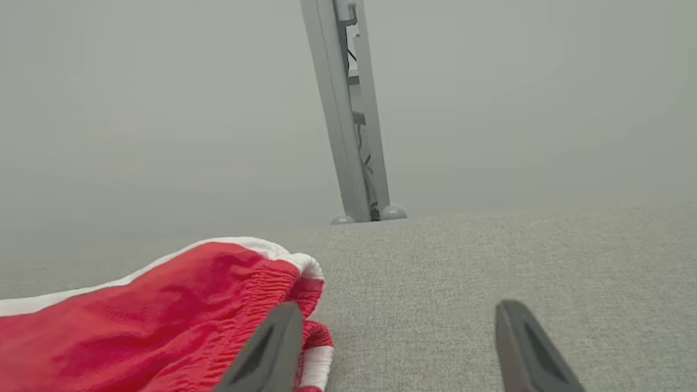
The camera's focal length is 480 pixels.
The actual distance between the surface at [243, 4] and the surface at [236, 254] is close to 0.482 meters.
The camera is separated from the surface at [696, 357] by 0.191 meters.
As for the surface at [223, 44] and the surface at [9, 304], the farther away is the surface at [223, 44].
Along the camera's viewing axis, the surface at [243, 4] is 0.617 meters out.
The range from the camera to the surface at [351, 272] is 0.305 meters.
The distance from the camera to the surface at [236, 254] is 0.209 meters.
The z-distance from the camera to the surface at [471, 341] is 0.224 meters.
